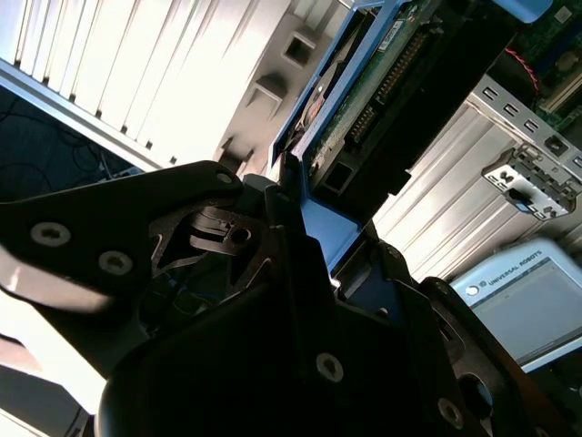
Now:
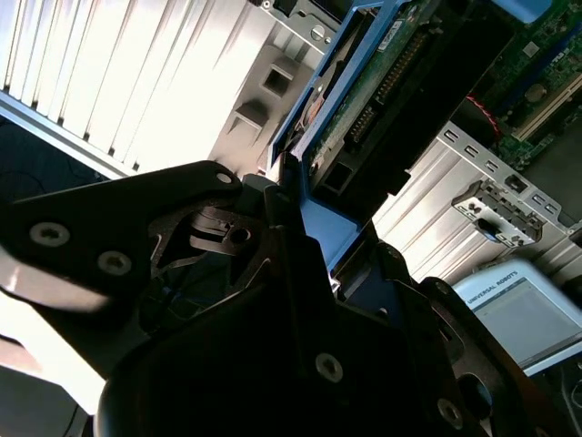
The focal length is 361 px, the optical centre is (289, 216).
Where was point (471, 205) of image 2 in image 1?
[503, 173]
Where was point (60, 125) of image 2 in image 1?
[72, 101]
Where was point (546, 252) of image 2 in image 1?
[573, 230]
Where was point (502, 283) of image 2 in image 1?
[525, 264]
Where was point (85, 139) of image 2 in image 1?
[98, 116]
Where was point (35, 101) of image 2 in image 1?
[46, 77]
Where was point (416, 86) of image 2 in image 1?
moved
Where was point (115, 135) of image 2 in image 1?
[128, 112]
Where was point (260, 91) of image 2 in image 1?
[281, 61]
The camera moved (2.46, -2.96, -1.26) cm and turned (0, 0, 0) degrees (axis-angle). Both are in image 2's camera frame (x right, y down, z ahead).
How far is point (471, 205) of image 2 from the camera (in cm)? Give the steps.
Same point in image 1: (503, 173)
Lens distortion: small
Corrected for the turn = (503, 173) rotated by (0, 0, 0) degrees = (503, 173)
Shift in x = 503 − 471 = 32 px
Pixels from centre = 503 − 289 = 214 px
Depth = (focal length × move right − pixels from centre × move ahead) / shift = (361 × 2.46 − 214 × (-1.26)) / 32 = (888.06 − (-269.64)) / 32 = 1157.7 / 32 = 36.2 cm
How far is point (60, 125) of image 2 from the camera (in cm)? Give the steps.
Same point in image 1: (72, 101)
Lens distortion: small
Corrected for the turn = (72, 101) rotated by (0, 0, 0) degrees = (72, 101)
Shift in y = 101 − 125 = -24 px
Pixels from centre = 101 − 216 = -115 px
Depth = (focal length × move down − pixels from centre × move ahead) / shift = (361 × (-2.96) − (-115) × (-1.26)) / (-24) = (-1068.56 − 144.9) / (-24) = -1213.46 / (-24) = 50.6 cm
